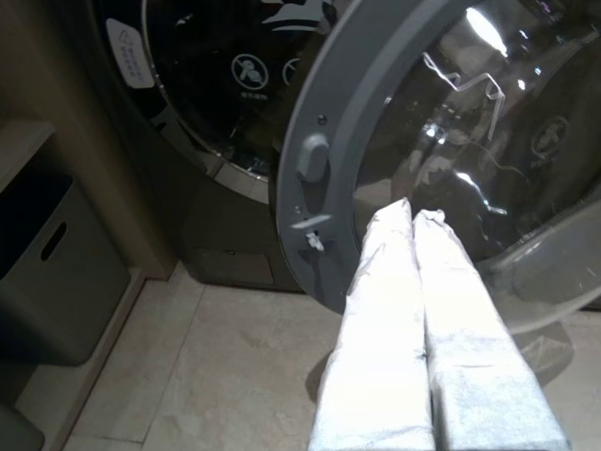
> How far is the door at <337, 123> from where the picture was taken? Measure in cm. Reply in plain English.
Maybe 39.1 cm.
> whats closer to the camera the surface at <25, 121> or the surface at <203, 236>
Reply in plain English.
The closer one is the surface at <25, 121>.
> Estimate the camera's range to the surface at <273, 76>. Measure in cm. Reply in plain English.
It's roughly 72.3 cm from the lens.
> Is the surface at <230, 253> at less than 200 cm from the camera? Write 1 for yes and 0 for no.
1
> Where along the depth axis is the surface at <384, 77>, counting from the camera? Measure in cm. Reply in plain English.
It's 37.3 cm away.
